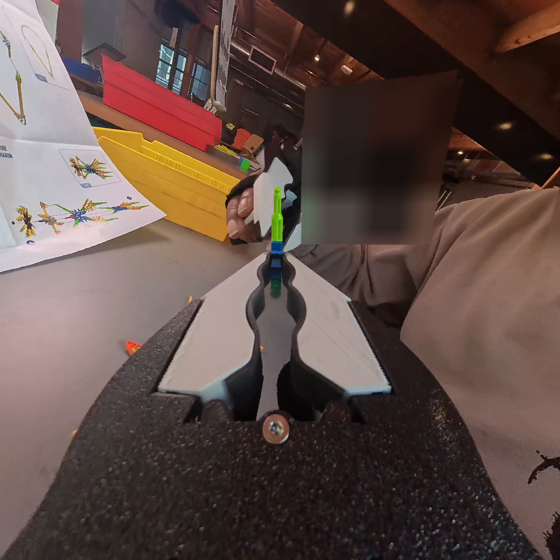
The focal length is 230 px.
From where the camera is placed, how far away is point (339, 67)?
15.875 ft

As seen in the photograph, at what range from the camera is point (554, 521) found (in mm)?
177

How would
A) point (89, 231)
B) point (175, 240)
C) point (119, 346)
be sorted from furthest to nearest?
point (175, 240) > point (89, 231) > point (119, 346)

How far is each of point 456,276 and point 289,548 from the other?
1.256 feet

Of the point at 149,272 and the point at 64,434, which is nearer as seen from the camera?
the point at 64,434

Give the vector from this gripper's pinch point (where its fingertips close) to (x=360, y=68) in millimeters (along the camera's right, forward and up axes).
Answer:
(1524, 4304, 4005)

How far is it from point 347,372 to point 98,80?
378.5cm

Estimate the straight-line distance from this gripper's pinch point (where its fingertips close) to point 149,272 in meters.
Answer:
0.241

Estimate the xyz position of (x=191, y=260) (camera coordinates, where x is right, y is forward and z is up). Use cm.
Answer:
(-14.7, 38.8, 3.3)

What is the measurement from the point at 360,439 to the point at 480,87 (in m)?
5.030

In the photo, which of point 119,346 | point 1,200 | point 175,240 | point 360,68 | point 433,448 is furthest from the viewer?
point 360,68

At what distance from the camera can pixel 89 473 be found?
0.048 m

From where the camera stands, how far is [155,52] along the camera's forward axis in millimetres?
4176

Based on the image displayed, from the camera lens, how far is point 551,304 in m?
0.231

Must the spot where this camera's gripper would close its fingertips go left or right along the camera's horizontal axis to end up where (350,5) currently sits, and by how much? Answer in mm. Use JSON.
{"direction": "right", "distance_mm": 870}

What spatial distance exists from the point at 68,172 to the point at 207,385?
410mm

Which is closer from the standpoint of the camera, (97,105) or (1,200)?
(1,200)

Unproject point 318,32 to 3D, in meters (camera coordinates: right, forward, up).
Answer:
(0.509, 3.118, 3.280)

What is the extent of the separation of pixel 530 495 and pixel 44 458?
0.351 m

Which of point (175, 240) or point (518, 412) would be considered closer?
point (518, 412)

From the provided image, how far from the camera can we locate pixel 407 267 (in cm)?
41.2

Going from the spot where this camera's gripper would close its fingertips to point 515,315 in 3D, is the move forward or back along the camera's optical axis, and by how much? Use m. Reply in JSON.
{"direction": "forward", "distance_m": 0.097}

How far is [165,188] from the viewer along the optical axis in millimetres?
438

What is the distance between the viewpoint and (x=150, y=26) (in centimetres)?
401.7

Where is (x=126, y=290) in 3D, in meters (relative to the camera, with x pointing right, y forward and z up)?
(-0.178, 0.273, -0.013)

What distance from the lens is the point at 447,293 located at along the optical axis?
1.073 ft

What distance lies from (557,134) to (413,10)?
283.3 centimetres
